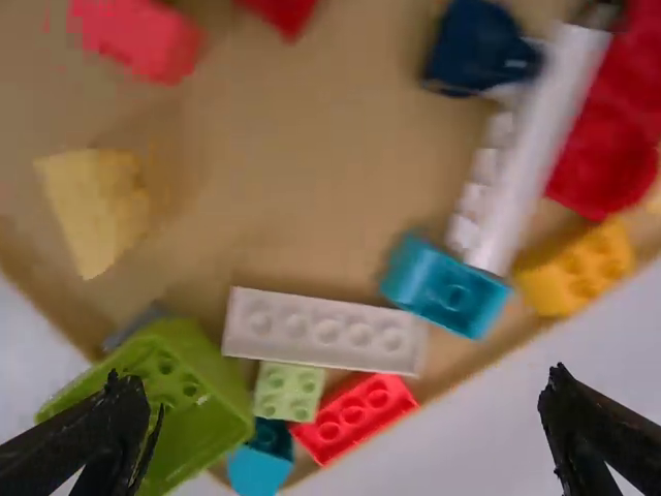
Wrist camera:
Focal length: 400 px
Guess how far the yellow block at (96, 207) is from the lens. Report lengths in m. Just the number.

0.148

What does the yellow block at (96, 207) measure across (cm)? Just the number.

3.8

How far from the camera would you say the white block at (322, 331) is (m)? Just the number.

0.196

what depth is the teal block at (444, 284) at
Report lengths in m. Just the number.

0.193

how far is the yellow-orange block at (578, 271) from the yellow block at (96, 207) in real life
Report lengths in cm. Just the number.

21.5

